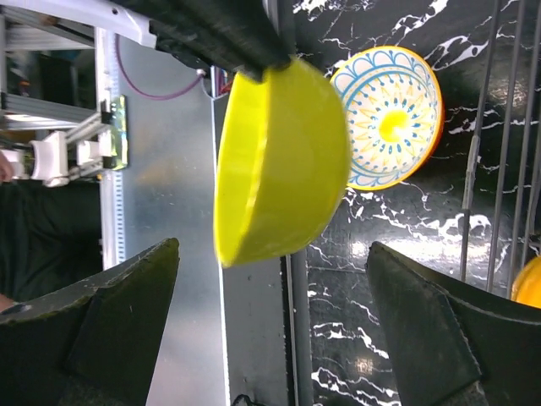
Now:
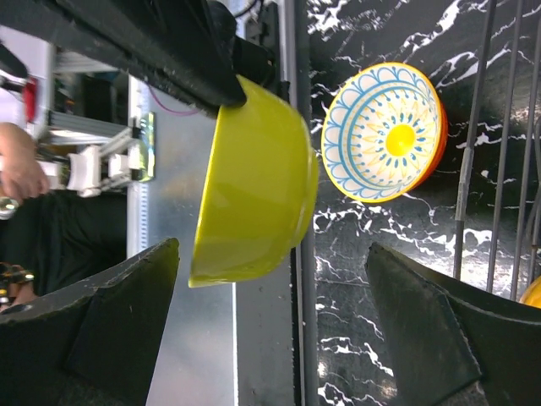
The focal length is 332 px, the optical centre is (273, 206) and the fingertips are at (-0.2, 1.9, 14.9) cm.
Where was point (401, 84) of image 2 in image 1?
[397, 68]
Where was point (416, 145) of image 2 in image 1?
[410, 131]
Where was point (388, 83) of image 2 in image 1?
[383, 67]
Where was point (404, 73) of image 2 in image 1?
[401, 57]
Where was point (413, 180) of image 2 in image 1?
[412, 167]
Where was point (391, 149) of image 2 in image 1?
[385, 135]
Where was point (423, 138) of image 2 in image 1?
[417, 124]
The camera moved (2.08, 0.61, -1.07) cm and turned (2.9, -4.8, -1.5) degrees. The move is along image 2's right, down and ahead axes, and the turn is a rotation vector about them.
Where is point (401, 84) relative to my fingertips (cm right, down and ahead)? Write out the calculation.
In image 1: (397, 68)
Lens distortion: small
Without the rotation = (397, 68) rotated by (-2.9, 4.8, 1.5) degrees = (430, 86)
Shift in x = 430 − 401 = 29 px
Pixels from centre = 430 − 273 = 157 px
Depth = (focal length × move right − pixels from centre × move ahead) / shift = (332 × 2.08 − 157 × (-1.07)) / 29 = (690.56 − (-167.99)) / 29 = 858.55 / 29 = 29.6 cm
Right of the camera = (x − centre x) × depth / focal length = (401 − 273) × 29.6 / 332 = 11.4 cm
Down from the camera = (y − centre y) × depth / focal length = (84 − 206) × 29.6 / 332 = -10.9 cm
Offset = (right, down, depth) − fingertips = (11.4, -10.9, 29.6) − (-0.2, 1.9, 14.9) = (11.6, -12.8, 14.7) cm
Between the fingers? no
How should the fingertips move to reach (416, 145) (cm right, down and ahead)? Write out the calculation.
In image 1: (410, 131)
Lens distortion: small
Without the rotation = (410, 131) rotated by (-2.9, 4.8, 1.5) degrees = (444, 150)
Shift in x = 444 − 416 = 28 px
Pixels from centre = 444 − 273 = 171 px
Depth = (focal length × move right − pixels from centre × move ahead) / shift = (332 × 2.08 − 171 × (-1.07)) / 28 = (690.56 − (-182.97)) / 28 = 873.53 / 28 = 31.2 cm
Right of the camera = (x − centre x) × depth / focal length = (416 − 273) × 31.2 / 332 = 13.4 cm
Down from the camera = (y − centre y) × depth / focal length = (145 − 206) × 31.2 / 332 = -5.7 cm
Offset = (right, down, depth) − fingertips = (13.4, -5.7, 31.2) − (-0.2, 1.9, 14.9) = (13.6, -7.6, 16.3) cm
Between the fingers? no
